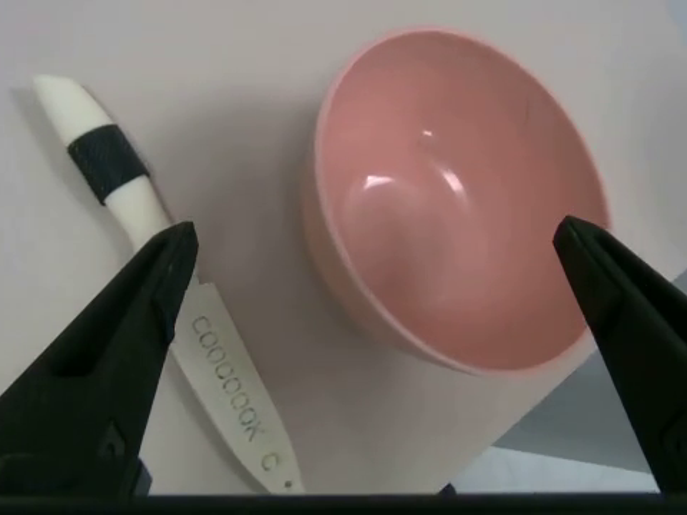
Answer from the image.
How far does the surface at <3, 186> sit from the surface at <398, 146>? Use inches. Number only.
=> 7.2
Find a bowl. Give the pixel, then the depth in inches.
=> <454, 193>, 10.4 inches
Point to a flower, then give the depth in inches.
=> not in frame
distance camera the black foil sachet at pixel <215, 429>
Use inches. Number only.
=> no black foil sachet visible
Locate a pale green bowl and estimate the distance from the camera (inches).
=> no pale green bowl in this image
